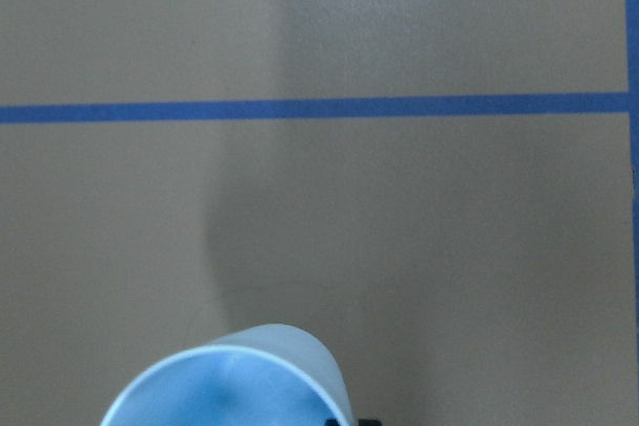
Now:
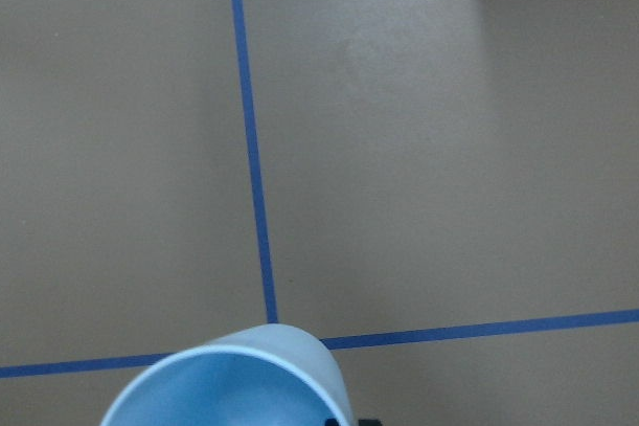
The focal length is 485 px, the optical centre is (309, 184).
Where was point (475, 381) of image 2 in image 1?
[194, 182]
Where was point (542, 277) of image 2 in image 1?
[313, 35]
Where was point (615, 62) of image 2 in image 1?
out of view
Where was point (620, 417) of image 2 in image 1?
[397, 251]
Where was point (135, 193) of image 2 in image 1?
out of view
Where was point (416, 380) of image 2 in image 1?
[112, 175]
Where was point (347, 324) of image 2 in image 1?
[29, 88]
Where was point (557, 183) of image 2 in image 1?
out of view
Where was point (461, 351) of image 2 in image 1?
[182, 136]
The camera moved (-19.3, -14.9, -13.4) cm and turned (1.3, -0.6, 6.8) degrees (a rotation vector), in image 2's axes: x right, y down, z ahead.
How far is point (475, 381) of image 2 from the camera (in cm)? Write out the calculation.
Same point in image 1: (194, 182)
Lens distortion: small
With the camera's turn undone = (194, 182) rotated by (-1.3, 0.6, -6.8) degrees = (201, 206)
Disparity in x = 201 - 475 = -274 px
Pixels from centre = 201 - 309 = -108 px
Depth = (focal length * move right - pixels from centre * move ahead) / disparity = (485 * (-19.3) - (-108) * (-13.4)) / (-274) = (-9360.5 - 1447.2) / (-274) = -10807.7 / (-274) = 39.4 cm
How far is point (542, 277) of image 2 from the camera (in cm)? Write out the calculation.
Same point in image 1: (313, 35)
Lens distortion: small
With the camera's turn undone = (313, 35) rotated by (-1.3, 0.6, -6.8) degrees = (301, 47)
Disparity in x = 301 - 542 = -241 px
Pixels from centre = 301 - 309 = -8 px
Depth = (focal length * move right - pixels from centre * move ahead) / disparity = (485 * (-19.3) - (-8) * (-13.4)) / (-241) = (-9360.5 - 107.2) / (-241) = -9467.7 / (-241) = 39.3 cm
